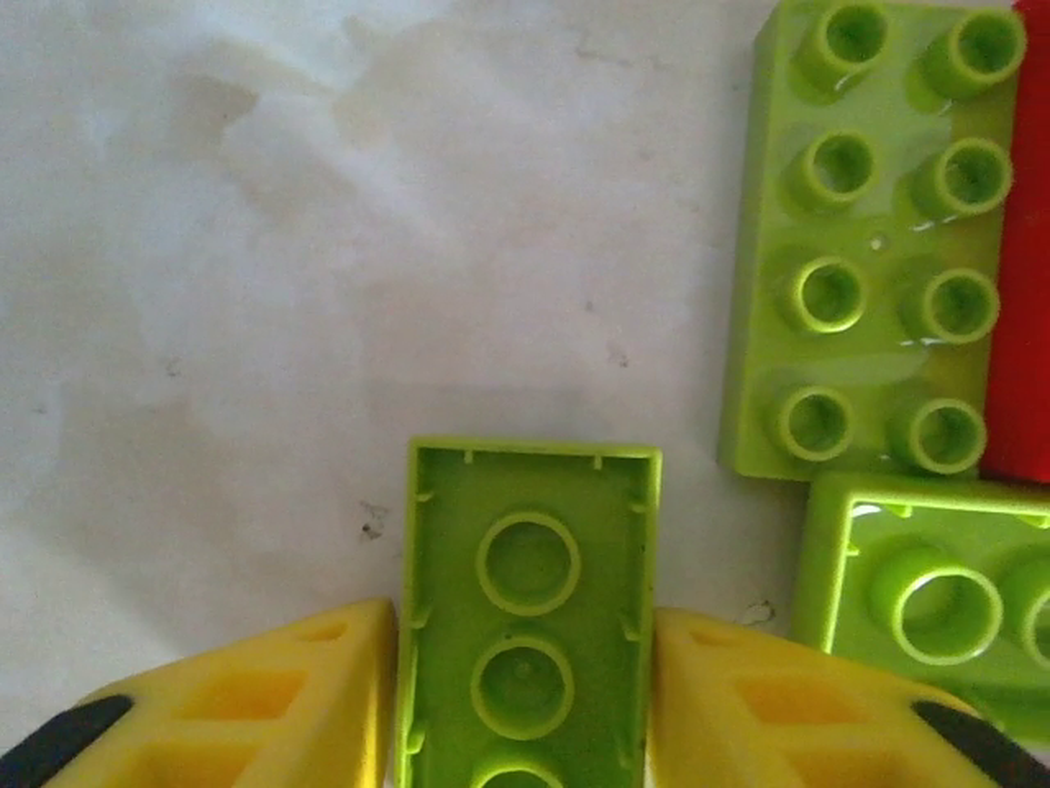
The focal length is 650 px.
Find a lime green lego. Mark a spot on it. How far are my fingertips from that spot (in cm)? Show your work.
Where the fingertips would meet: pixel (519, 635), depth ≈ 9.4 cm
Lime green lego: pixel (527, 616), depth ≈ 8.4 cm
Ahead = object depth - fingertip depth = 8.4 - 9.4 = -1.0 cm
Right of the fingertips ≈ 0.1 cm
Down from the fingertips ≈ -0.6 cm
Distance = √(ahead² + right² + down²) = √((-1.0)² + 0.1² + (-0.6)²) = 1.2 cm
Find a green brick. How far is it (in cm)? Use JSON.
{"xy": [924, 575], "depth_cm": 7.7}
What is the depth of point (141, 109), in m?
0.10
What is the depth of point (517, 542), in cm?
8.3
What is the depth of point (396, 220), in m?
0.10
